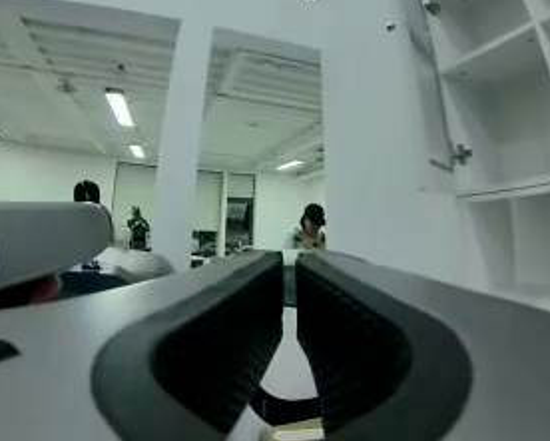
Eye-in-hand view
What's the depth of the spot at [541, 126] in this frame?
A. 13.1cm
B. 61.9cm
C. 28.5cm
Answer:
B
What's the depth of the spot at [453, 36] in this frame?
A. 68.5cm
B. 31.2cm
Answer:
A
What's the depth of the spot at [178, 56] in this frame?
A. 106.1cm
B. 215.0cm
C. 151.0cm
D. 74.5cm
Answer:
C
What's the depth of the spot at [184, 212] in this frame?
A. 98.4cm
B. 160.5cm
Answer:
B
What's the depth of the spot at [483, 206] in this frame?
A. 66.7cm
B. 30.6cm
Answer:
A
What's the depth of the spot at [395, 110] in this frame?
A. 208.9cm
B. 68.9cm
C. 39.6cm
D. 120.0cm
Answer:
D
